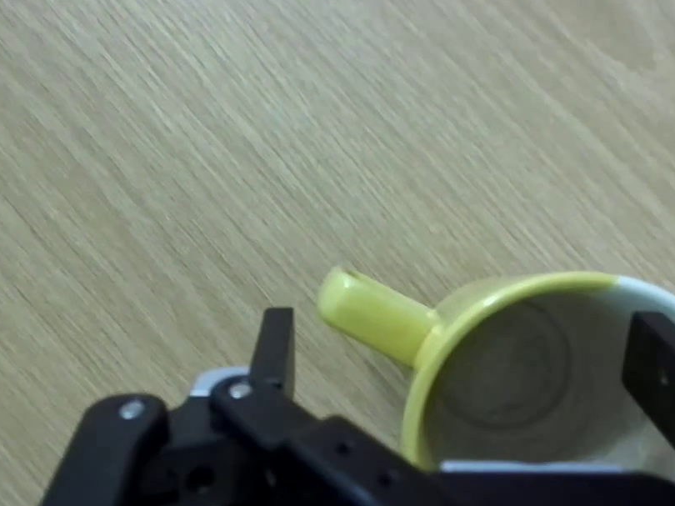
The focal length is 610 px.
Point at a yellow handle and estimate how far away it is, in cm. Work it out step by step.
Location: (379, 313)
Edge pixels: (321, 286), (423, 339)
Apparent size = √((423 − 321)² + (339 − 286)²) = 115 px
True size ≈ 3.3 cm
Depth = focal length × true size ÷ apparent size = 610 × 3.3 ÷ 115 = 17.5 cm
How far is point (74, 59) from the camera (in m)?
0.254
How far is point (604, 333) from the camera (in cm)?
23.7
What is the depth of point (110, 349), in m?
0.265
